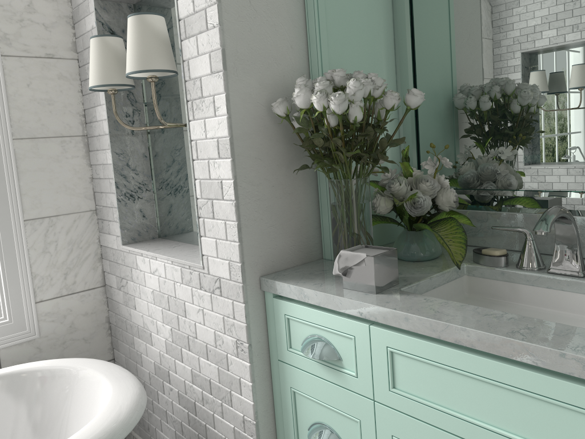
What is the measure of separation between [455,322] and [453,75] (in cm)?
103

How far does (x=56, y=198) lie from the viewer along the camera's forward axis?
7.81 feet

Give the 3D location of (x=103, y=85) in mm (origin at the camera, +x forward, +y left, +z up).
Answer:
(2000, 746, 445)

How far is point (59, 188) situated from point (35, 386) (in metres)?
0.88

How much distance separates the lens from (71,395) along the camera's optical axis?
6.47 feet

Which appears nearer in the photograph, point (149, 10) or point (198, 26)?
point (198, 26)

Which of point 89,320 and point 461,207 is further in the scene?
point 89,320

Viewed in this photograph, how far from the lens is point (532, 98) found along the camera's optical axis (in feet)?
5.39

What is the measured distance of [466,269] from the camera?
5.37 feet

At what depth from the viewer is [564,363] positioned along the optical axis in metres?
0.96

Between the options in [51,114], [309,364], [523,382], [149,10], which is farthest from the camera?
[51,114]

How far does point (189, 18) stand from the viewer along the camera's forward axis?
1.64 m

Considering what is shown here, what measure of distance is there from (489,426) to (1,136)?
218 centimetres

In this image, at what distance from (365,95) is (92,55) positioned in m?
1.18

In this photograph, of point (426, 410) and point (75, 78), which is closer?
point (426, 410)

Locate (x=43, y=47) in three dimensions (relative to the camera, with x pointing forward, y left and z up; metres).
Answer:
(2.32, 1.14, 0.69)

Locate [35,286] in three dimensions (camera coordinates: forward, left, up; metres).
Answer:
(2.33, 1.18, -0.41)

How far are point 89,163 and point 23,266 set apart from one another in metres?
0.56

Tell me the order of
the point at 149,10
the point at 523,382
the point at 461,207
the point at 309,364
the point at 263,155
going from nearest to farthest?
1. the point at 523,382
2. the point at 309,364
3. the point at 263,155
4. the point at 461,207
5. the point at 149,10

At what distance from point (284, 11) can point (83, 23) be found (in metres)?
1.13

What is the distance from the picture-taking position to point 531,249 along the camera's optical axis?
1.51 m

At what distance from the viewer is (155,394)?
88.8 inches

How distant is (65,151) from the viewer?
2401 millimetres
